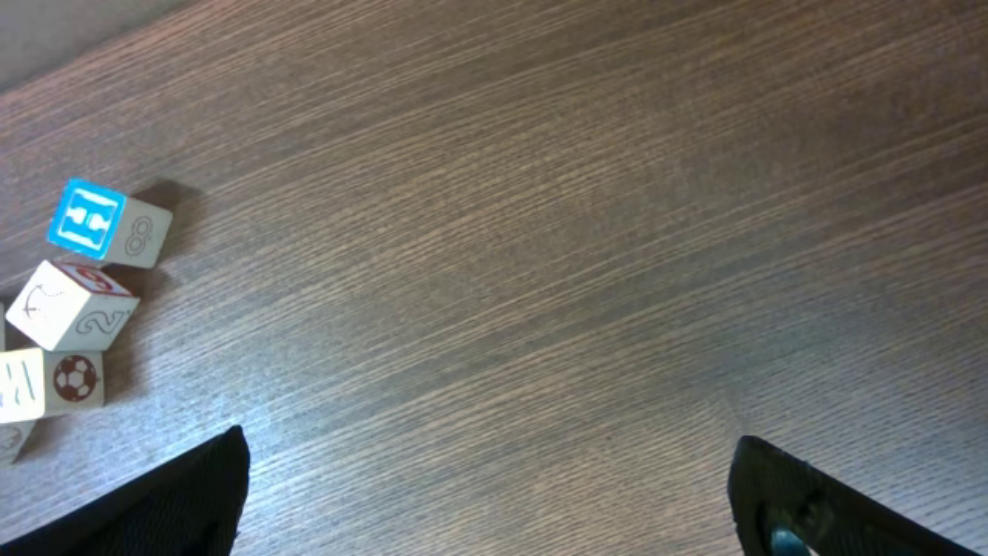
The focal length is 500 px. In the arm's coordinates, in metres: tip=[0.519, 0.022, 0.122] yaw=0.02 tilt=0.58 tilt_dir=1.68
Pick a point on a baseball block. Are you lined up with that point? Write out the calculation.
Baseball block: at (50, 380)
Where the gripper would land: (507, 397)
Error right in the picture ≈ -0.195 m
Error up in the picture ≈ 0.006 m
Picture right, in the arm's axes = (cos(yaw), sin(yaw)) = (cos(0.02), sin(0.02)) = (1.000, 0.020)
Picture up, in the arm's axes = (-sin(yaw), cos(yaw)) = (-0.020, 1.000)
Move = error right · picture right + error up · picture up = -0.195 · (1.000, 0.020) + 0.006 · (-0.020, 1.000) = (-0.195, 0.002) m
Goal = tip + move = (0.519, 0.022) + (-0.195, 0.002) = (0.324, 0.024) m
Length of the move = √((-0.195)² + 0.002²) = 0.195 m
Lined up (within 0.02 m)? 0.195 ≥ 0.02, so no
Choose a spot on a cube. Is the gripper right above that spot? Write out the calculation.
Cube: at (108, 226)
Where the gripper would land: (507, 397)
Error right in the picture ≈ -0.174 m
Error up in the picture ≈ 0.072 m
Picture right, in the arm's axes = (cos(yaw), sin(yaw)) = (cos(0.02), sin(0.02)) = (1.000, 0.020)
Picture up, in the arm's axes = (-sin(yaw), cos(yaw)) = (-0.020, 1.000)
Move = error right · picture right + error up · picture up = -0.174 · (1.000, 0.020) + 0.072 · (-0.020, 1.000) = (-0.175, 0.069) m
Goal = tip + move = (0.519, 0.022) + (-0.175, 0.069) = (0.344, 0.091) m
Length of the move = √((-0.175)² + 0.069²) = 0.188 m
Lined up (within 0.02 m)? 0.188 ≥ 0.02, so no
